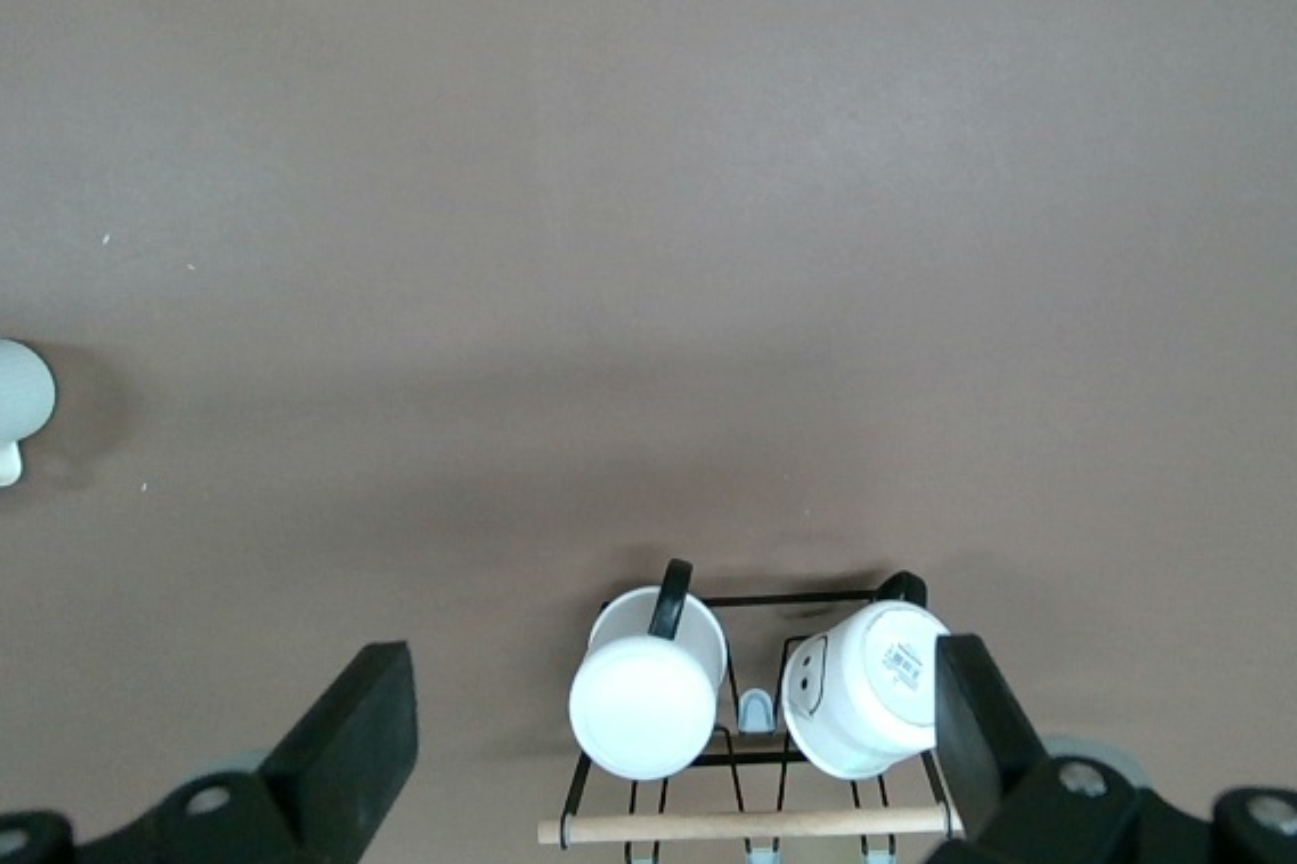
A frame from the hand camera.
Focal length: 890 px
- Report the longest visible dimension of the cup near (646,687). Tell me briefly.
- I'd say 12.5 centimeters.
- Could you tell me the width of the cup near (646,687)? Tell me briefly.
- Somewhere near 8.1 centimeters.
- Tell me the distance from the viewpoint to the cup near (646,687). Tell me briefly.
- Estimated at 50.9 centimeters.
